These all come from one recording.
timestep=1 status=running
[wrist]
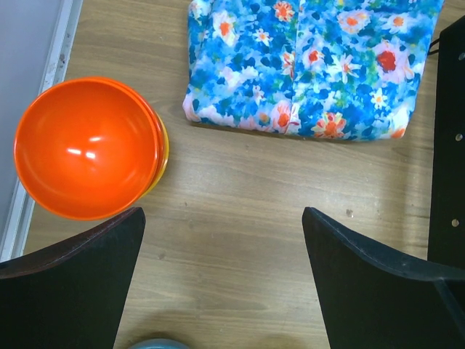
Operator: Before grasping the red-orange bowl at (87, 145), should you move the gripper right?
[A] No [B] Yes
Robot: A
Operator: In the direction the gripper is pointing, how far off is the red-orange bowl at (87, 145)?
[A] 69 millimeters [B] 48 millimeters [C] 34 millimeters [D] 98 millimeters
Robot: D
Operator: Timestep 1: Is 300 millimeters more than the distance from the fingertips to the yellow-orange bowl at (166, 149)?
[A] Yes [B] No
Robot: A
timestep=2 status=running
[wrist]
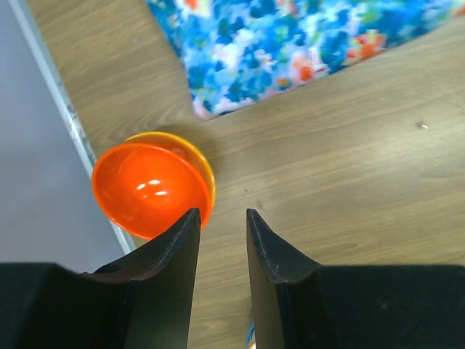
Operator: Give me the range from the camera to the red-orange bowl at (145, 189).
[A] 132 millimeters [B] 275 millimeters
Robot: B
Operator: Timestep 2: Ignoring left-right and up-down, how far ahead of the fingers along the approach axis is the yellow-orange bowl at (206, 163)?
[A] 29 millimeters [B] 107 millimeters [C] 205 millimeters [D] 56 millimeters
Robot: B
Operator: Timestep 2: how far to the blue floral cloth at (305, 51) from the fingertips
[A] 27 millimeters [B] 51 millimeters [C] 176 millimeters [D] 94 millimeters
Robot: C
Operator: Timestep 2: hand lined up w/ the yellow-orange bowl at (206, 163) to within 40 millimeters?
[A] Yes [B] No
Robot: B
